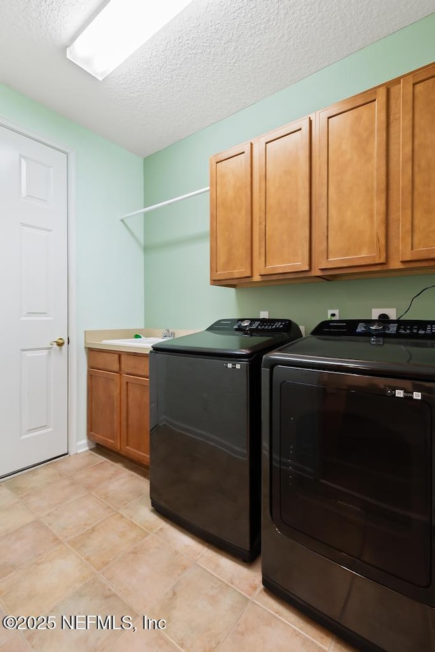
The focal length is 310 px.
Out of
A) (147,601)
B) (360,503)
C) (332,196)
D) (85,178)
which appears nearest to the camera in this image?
(360,503)

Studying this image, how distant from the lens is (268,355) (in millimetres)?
1253

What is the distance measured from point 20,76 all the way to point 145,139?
38.5 inches

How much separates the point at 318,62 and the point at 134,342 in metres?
2.35

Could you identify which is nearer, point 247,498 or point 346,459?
point 346,459

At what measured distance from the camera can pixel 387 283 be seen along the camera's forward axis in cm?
177

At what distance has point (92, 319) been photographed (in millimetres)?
2691

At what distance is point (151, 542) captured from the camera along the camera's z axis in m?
1.57

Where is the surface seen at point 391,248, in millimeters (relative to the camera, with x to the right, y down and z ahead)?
(836, -371, 1473)

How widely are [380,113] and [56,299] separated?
2.43 metres

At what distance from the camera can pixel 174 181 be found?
282cm

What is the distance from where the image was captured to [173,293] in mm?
2852

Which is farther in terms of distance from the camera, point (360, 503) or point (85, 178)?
point (85, 178)

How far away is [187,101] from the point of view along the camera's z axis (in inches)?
89.5

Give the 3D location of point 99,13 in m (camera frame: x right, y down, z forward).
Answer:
(-0.61, -1.63, 1.59)

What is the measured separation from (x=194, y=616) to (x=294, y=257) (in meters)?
1.71

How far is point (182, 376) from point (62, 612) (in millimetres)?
1032

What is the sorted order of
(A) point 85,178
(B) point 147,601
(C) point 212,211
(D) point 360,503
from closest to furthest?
(D) point 360,503 < (B) point 147,601 < (C) point 212,211 < (A) point 85,178

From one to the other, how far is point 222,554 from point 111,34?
9.23 ft

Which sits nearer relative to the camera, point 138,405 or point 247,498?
point 247,498

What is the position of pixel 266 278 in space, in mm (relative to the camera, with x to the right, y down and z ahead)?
(303, -294, 1906)

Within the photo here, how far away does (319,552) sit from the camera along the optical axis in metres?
1.11

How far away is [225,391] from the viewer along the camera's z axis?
1421 millimetres
